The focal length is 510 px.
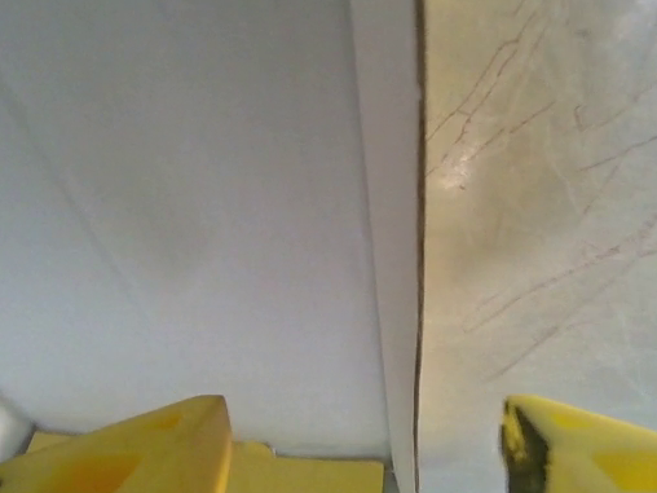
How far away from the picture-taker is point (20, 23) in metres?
0.078

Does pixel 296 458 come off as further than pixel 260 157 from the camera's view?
Yes

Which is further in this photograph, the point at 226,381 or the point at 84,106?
the point at 226,381

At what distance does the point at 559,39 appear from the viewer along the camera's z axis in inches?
2.67

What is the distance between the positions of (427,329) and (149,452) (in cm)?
6.9

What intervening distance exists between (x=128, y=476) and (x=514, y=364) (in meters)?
0.095

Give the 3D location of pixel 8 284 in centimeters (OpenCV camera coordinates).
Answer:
(-7.9, 0.9, 13.0)

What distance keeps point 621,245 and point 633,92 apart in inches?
1.32

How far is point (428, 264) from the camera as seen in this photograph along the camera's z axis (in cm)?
10.5

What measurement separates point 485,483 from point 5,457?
183mm

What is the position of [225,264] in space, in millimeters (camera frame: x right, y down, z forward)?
(-22, 4, 113)

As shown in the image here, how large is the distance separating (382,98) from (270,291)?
5.6 cm

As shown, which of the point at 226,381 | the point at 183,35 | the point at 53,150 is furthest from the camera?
the point at 226,381

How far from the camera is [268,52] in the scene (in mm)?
75

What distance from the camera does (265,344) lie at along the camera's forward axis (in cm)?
13.5

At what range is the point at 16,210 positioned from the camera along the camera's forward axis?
0.109 meters

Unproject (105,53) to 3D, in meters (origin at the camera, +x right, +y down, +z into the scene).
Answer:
(-0.035, -0.030, 0.079)

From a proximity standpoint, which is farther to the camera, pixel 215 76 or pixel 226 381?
pixel 226 381

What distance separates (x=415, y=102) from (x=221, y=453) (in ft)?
0.225

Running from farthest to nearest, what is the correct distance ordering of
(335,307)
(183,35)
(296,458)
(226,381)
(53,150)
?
(296,458) > (226,381) > (335,307) > (53,150) > (183,35)

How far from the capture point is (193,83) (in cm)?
8.1

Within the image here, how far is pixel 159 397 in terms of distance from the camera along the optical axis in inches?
6.56

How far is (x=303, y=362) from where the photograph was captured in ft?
0.459
